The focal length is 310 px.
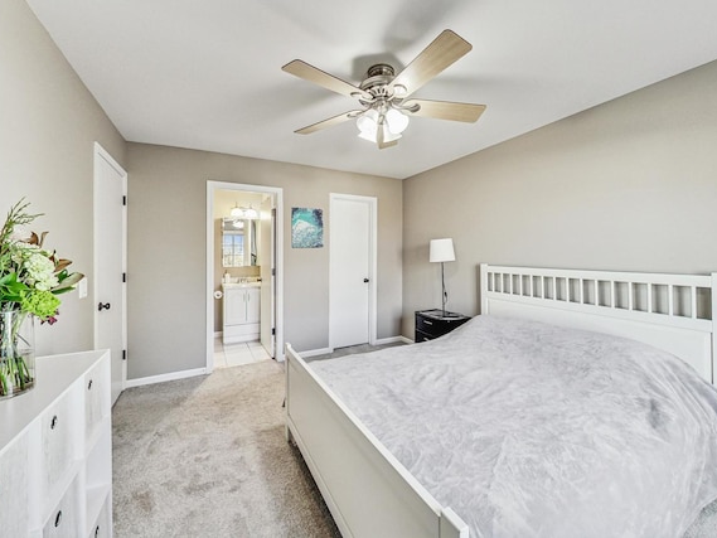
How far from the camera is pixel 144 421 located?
2442mm

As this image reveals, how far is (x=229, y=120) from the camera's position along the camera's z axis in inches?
104

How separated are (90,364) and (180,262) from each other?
7.37 feet

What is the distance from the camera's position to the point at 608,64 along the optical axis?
6.38 ft

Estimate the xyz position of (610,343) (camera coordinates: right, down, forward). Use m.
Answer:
(1.56, 0.46, 1.97)

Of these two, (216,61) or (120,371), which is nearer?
(216,61)

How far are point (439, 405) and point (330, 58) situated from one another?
2.04m

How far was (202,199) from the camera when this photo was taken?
11.1 ft

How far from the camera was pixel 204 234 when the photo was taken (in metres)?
3.39

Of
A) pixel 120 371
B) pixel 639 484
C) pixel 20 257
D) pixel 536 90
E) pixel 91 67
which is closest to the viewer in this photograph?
pixel 20 257

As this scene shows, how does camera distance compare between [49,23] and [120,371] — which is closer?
[49,23]

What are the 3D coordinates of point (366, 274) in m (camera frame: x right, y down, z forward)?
(0.10, 0.08, 4.57)

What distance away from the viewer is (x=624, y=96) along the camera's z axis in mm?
2290

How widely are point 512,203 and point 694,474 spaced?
2.26 metres

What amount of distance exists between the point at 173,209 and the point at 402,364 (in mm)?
2815

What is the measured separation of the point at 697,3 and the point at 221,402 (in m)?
3.94

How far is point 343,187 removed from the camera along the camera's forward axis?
13.9ft

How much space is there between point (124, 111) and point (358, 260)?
3.00 meters

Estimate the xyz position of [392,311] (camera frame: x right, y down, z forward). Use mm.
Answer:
(505, 647, 4712)

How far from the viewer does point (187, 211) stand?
3.30 m

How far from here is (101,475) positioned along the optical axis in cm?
139

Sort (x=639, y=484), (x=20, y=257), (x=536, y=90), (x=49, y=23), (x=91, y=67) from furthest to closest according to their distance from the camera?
(x=536, y=90) > (x=91, y=67) > (x=49, y=23) > (x=639, y=484) > (x=20, y=257)

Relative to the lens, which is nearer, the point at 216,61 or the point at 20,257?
the point at 20,257
